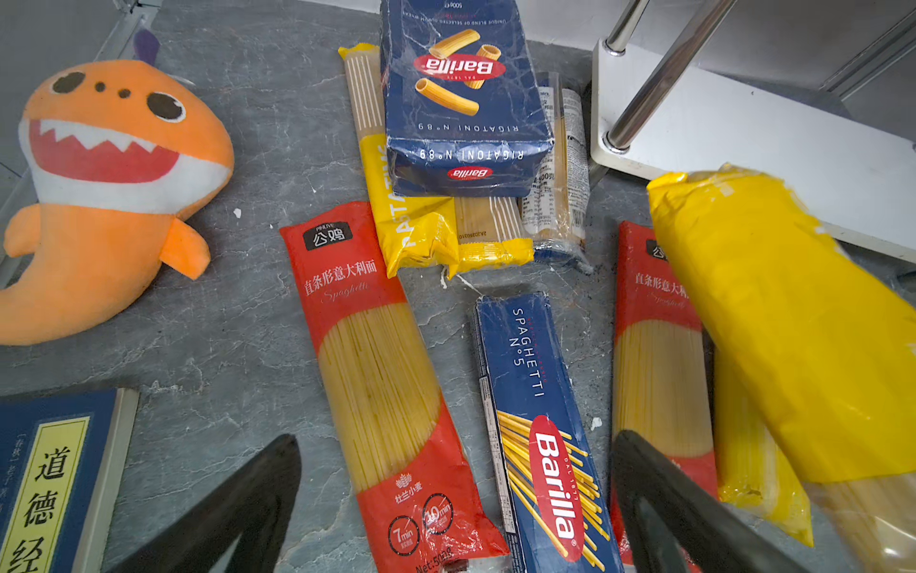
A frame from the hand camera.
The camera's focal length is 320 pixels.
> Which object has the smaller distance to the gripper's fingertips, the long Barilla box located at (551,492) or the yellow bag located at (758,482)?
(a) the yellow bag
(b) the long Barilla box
b
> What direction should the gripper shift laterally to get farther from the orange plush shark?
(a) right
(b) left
a
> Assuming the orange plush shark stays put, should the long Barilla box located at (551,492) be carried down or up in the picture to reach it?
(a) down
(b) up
b
